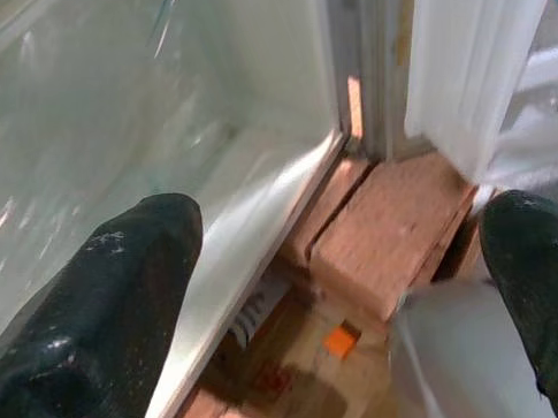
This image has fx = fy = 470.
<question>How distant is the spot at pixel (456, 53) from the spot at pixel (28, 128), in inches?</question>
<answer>10.5 in</answer>
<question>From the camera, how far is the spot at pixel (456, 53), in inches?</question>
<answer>11.1 in</answer>
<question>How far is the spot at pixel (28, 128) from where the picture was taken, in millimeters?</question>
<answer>293 mm</answer>
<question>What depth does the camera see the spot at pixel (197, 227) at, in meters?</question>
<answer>0.101 m</answer>
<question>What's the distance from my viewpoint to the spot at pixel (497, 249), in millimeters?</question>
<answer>94 mm</answer>
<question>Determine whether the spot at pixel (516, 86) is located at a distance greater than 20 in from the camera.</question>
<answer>Nope</answer>
